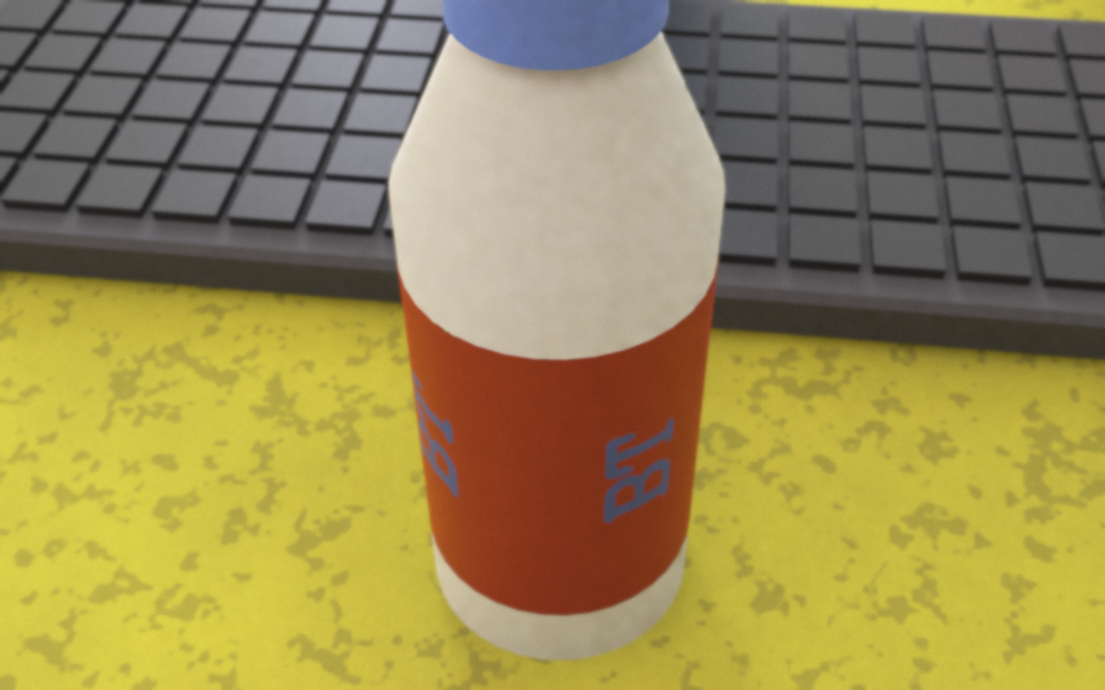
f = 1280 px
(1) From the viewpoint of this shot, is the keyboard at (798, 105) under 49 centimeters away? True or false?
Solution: True
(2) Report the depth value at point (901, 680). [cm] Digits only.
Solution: 23.6
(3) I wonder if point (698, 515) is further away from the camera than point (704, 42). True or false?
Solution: False
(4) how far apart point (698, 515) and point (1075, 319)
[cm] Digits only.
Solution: 9.7
